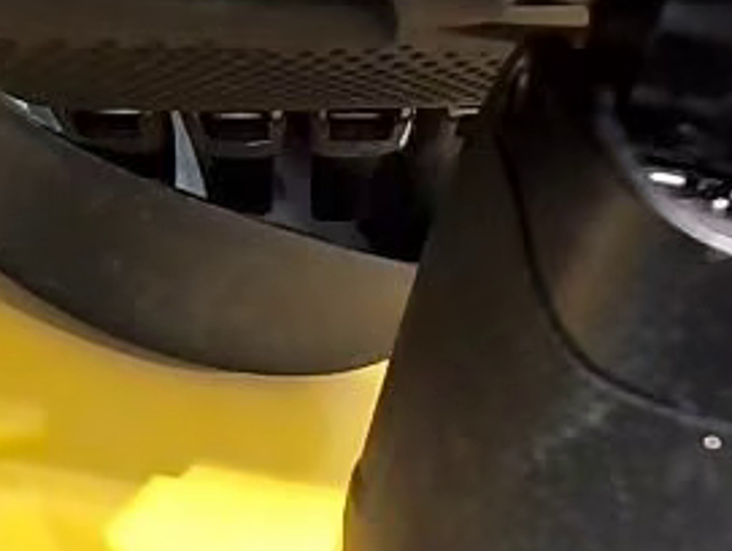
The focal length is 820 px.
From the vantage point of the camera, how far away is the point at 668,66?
66 millimetres

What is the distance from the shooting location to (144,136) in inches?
4.92

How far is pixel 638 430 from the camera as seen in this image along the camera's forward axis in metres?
0.070

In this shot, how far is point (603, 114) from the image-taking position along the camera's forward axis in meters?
0.069

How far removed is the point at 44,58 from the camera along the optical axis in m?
0.082

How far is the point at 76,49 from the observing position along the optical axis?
8.2 centimetres

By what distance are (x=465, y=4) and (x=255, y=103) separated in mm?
40

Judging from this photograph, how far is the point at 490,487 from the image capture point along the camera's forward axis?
78mm

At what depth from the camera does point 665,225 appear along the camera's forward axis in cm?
6.4

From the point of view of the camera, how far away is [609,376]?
0.070 meters

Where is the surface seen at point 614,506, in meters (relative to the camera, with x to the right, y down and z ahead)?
(0.021, 0.020, 0.074)

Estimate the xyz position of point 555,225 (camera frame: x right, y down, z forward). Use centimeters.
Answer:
(1.6, -0.4, 7.0)

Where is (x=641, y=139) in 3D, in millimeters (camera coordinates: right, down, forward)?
(22, -11, 69)
